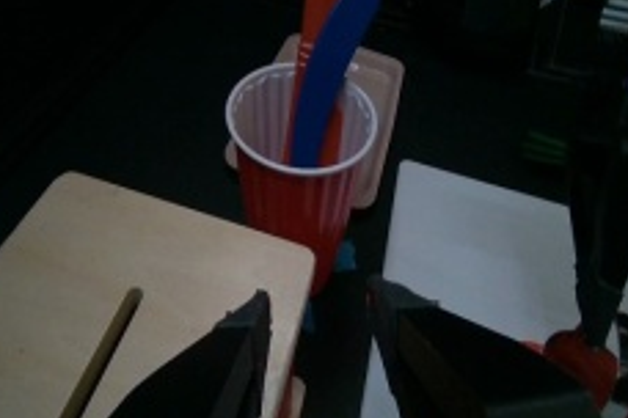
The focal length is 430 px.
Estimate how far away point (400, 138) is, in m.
0.45
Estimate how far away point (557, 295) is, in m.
0.34
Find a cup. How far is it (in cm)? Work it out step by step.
Pixel: (309, 207)
Opposite edges: (237, 157), (353, 194)
Span in pixels = sqrt((353 - 237)^2 + (194 - 157)^2) = 122 px
True span ≈ 7.3 cm
Depth = focal length * true span / span in pixels = 430 * 7.3 / 122 = 25.7 cm
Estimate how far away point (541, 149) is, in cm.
42.3
